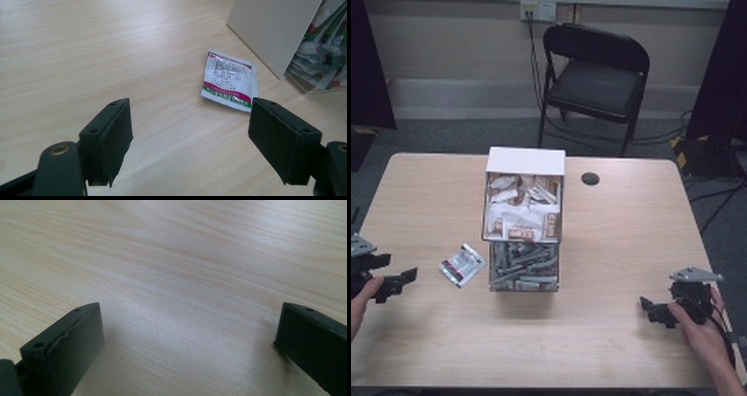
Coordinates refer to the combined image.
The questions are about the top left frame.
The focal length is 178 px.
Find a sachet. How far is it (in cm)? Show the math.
Location: (229, 79)
Edges: (204, 73), (257, 89)
Size in pixels = sqrt((257 - 204)**2 + (89 - 73)**2) = 55 px
Physical size ~ 6.8 cm
Distance = focal length * physical size / size in pixels = 178 * 6.8 / 55 = 22.0 cm
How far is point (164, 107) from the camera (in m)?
0.188
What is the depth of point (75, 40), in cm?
22.4
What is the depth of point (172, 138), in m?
0.171
